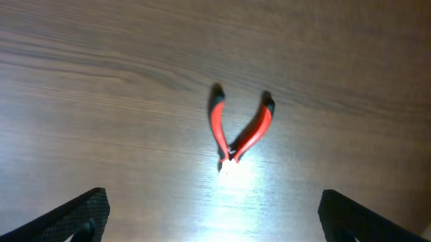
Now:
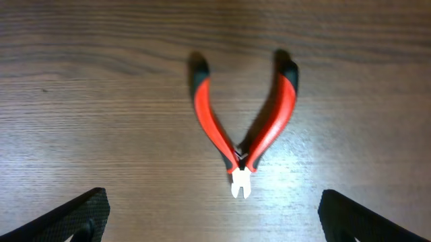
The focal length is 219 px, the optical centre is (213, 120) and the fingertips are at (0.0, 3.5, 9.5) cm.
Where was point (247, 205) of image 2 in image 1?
[225, 186]
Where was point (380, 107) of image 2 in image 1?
[315, 133]
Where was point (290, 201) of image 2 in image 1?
[254, 187]
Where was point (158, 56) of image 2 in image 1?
[194, 81]
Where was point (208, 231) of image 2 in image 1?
[194, 204]
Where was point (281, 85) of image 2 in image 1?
[263, 111]
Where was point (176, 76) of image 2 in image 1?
[202, 95]
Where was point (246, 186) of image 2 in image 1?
[229, 172]
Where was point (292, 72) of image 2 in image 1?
[271, 106]
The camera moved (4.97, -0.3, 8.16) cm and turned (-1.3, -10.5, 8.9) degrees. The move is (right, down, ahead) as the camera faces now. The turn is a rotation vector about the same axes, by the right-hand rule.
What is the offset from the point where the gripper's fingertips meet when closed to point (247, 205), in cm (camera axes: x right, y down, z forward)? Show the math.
Match in image 1: (225, 186)
Lens distortion: small
Corrected for the turn = (225, 186) rotated by (1.3, 10.5, -8.9) degrees = (276, 177)
Disparity in x = 276 − 247 = 29 px
Pixels from centre = 276 − 213 = 63 px
Depth = (focal length × move right − pixels from centre × move ahead) ÷ disparity = (219 × 4.97 − 63 × 8.16) ÷ 29 = (1088.43 − 514.08) ÷ 29 = 574.35 ÷ 29 = 19.8 cm
Right of the camera = (x − centre x) × depth ÷ focal length = (247 − 213) × 19.8 ÷ 219 = 3.1 cm
Down from the camera = (y − centre y) × depth ÷ focal length = (205 − 120) × 19.8 ÷ 219 = 7.7 cm
Offset = (right, down, depth) − fingertips = (3.1, 7.7, 19.8) − (0.0, 3.5, 9.5) = (3.1, 4.2, 10.3) cm
If I closed now, would that point be between the fingertips? no
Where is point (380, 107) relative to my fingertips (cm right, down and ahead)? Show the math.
Match in image 1: (315, 133)
Lens distortion: small
Corrected for the turn = (315, 133) rotated by (1.3, 10.5, -8.9) degrees = (369, 108)
Disparity in x = 369 − 380 = -11 px
Pixels from centre = 369 − 213 = 156 px
Depth = (focal length × move right − pixels from centre × move ahead) ÷ disparity = (219 × 4.97 − 156 × 8.16) ÷ (-11) = (1088.43 − 1272.96) ÷ (-11) = -184.53 ÷ (-11) = 16.8 cm
Right of the camera ≈ 13.0 cm
Down from the camera ≈ -1.0 cm
Offset = (right, down, depth) − fingertips = (13.0, -1.0, 16.8) − (0.0, 3.5, 9.5) = (13.0, -4.5, 7.3) cm
If I closed now, would that point be between the fingertips? no
